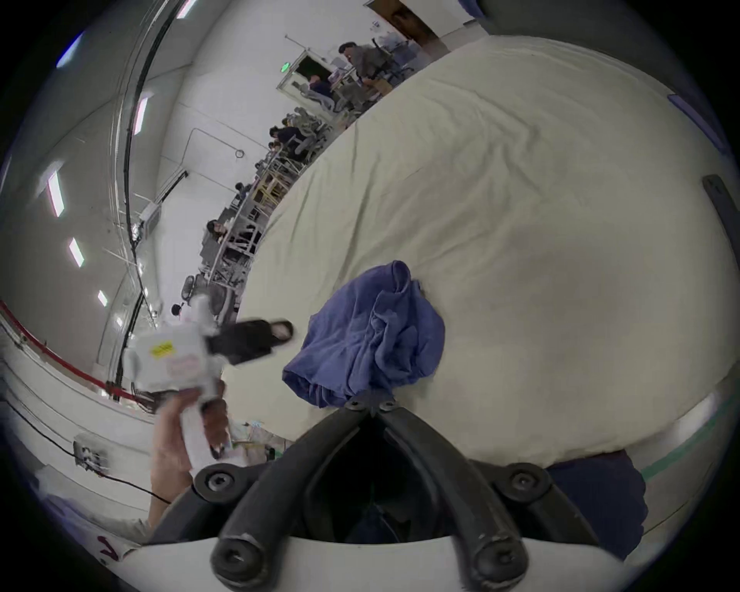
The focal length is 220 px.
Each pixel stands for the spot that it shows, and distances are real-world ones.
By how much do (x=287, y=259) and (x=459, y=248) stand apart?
2.143ft

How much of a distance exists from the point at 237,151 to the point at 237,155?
15.5 centimetres

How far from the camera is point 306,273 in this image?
0.596 m

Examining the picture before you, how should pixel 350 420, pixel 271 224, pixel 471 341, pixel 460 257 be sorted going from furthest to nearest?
pixel 271 224, pixel 460 257, pixel 471 341, pixel 350 420

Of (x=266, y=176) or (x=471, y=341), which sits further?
(x=266, y=176)

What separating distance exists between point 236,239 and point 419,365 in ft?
7.255

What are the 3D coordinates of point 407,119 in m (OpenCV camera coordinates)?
(0.117, -0.551, 0.531)

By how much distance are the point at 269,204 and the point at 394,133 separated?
18.393 feet

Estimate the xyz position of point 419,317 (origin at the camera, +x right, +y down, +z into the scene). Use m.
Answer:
(0.061, 0.026, 0.266)

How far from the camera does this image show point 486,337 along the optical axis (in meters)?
0.212

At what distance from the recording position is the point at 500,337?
0.201 metres

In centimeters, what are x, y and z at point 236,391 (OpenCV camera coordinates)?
(-59.2, 42.0, 79.9)

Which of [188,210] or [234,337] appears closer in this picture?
[234,337]

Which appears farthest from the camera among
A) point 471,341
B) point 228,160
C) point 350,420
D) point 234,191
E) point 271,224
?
point 234,191

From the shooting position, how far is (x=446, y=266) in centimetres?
27.9

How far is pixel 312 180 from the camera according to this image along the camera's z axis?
100.2 centimetres

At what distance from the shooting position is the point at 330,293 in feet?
1.524

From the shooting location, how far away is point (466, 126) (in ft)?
1.099

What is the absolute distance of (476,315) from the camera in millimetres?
228

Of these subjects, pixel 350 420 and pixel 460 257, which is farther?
pixel 460 257

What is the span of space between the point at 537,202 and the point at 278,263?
0.860 m

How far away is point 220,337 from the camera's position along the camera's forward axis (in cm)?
22.6

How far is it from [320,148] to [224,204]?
247.45 inches
